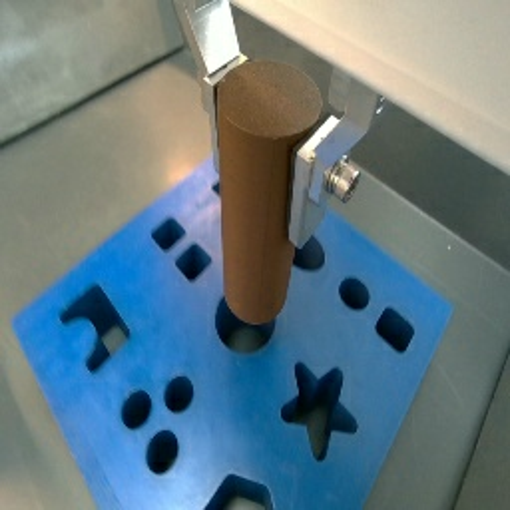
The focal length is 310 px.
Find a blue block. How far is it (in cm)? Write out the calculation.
Pixel: (174, 417)
Edges: (54, 285), (391, 440)
Apparent span = sqrt((391 - 54)^2 + (440 - 285)^2) = 371 px
Real span ≈ 24.5 cm
Distance = focal length * real span / apparent span = 310 * 24.5 / 371 = 20.5 cm
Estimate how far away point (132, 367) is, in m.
0.20
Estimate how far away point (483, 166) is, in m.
0.29
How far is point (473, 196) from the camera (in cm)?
30.1
